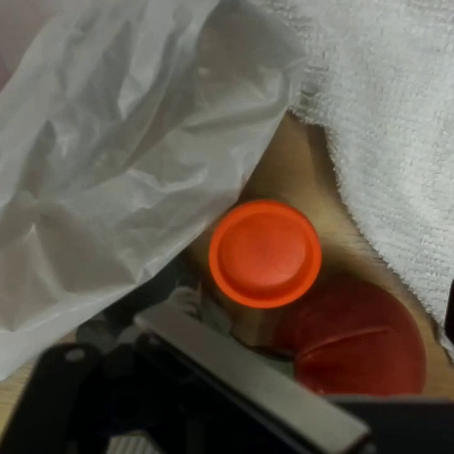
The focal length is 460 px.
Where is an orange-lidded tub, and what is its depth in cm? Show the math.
Pixel: (265, 255)
Edges: (208, 256), (321, 251)
Size in pixels = √((321 − 208)² + (256 − 251)²) = 113 px
Actual size ≈ 4.9 cm
Depth = focal length × actual size / size in pixels = 460 × 4.9 / 113 = 19.9 cm
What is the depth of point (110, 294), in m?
0.225
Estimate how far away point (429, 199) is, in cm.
25.0
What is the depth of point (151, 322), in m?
0.116
